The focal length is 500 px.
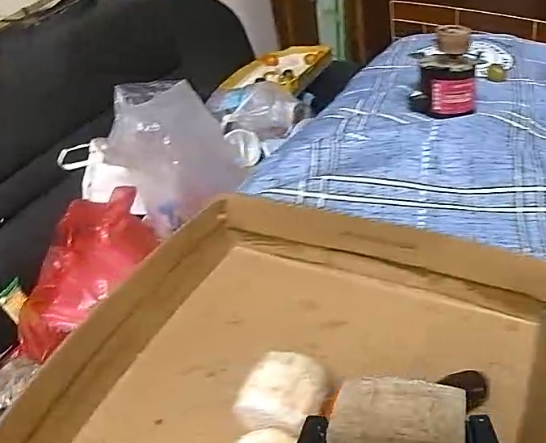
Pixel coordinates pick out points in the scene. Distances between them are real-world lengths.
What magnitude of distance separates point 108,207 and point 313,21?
43.56 inches

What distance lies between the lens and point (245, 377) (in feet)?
0.761

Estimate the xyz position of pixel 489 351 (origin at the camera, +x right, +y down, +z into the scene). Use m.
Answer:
(0.107, 0.064, 0.224)

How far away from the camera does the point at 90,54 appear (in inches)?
40.26

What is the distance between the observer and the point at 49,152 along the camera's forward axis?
93.8cm

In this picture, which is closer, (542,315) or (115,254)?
(542,315)

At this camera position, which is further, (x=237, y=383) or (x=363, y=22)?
(x=363, y=22)

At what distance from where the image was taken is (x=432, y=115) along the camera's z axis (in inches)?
18.24

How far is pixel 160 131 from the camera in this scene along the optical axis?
704 millimetres

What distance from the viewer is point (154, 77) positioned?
1125 millimetres

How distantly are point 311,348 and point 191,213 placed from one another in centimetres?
53.8

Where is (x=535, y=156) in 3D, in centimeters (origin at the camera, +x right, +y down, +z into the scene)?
(19.4, -5.5, 33.7)

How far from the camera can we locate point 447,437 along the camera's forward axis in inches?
3.64

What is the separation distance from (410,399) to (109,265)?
1.945 ft

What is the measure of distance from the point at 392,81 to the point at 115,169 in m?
0.454

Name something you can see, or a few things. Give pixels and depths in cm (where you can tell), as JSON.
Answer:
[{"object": "dark date", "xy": [465, 384]}, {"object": "dark jar", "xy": [447, 91], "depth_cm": 44.3}, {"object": "open cardboard box", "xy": [384, 260], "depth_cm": 27.2}]

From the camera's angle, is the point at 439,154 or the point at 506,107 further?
the point at 506,107

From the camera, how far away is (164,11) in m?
1.150
